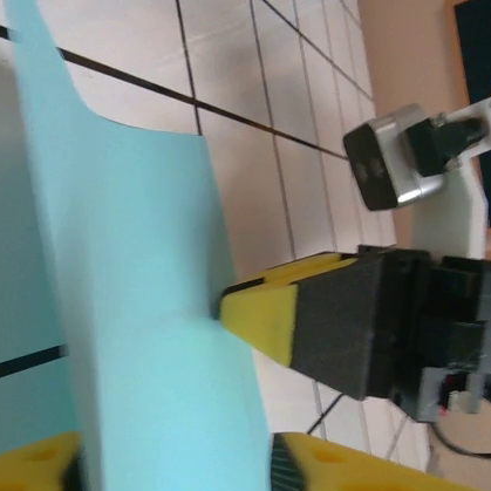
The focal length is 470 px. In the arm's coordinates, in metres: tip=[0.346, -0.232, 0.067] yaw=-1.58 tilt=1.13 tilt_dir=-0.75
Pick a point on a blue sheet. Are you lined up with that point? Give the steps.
Blue sheet: pixel (171, 410)
Where the gripper would land if lowered vertically: (8, 441)
Offset right in the image ≈ 0.074 m
Offset up in the image ≈ 0.009 m
Image right, in the arm's axes = (cos(yaw), sin(yaw)) = (cos(-1.58), sin(-1.58)) = (-0.009, -1.000)
Image up, in the arm's axes = (-sin(yaw), cos(yaw)) = (1.000, -0.009)
Move = offset right * image right + offset up * image up = 0.074 * (-0.009, -1.000) + 0.009 * (1.000, -0.009) = (0.008, -0.074) m
New position = tip + move = (0.346, -0.232) + (0.008, -0.074) = (0.354, -0.306) m
Length of the move = sqrt(0.008^2 + (-0.074)^2) = 0.074 m
Lined up (within 0.02 m)? 0.074 >= 0.02, so no
